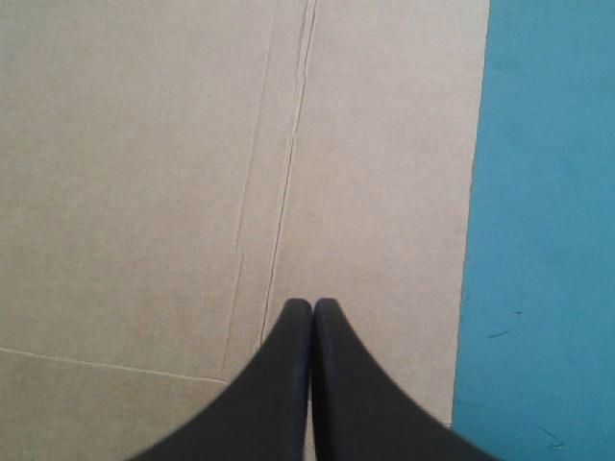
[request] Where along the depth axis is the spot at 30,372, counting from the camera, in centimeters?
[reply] 24.2 cm
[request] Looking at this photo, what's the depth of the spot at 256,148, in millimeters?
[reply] 263 mm
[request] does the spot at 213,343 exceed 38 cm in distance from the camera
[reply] no
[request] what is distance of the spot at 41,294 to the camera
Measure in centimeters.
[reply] 24.9 cm
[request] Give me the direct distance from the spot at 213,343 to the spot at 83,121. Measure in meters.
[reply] 0.143 m
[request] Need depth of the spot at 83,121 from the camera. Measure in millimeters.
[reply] 267 mm
